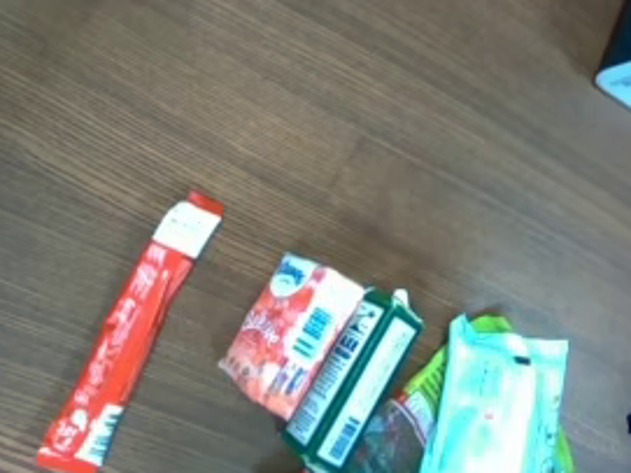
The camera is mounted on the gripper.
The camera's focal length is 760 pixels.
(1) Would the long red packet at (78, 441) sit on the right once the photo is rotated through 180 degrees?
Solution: Yes.
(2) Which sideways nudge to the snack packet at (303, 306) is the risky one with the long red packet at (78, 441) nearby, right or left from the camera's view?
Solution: Left.
